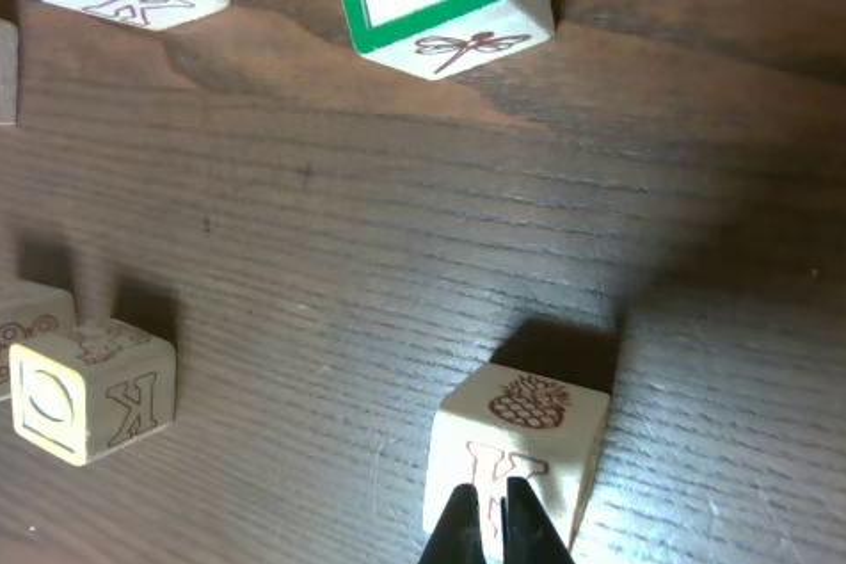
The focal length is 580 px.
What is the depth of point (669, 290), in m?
0.121
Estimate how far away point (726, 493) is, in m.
0.126
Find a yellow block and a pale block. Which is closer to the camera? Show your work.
Yellow block: at (89, 392), depth ~ 15.3 cm
Pale block: at (525, 438), depth ~ 10.1 cm
Depths: 10.1 < 15.3
Closer to the camera: pale block
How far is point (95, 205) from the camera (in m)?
0.178
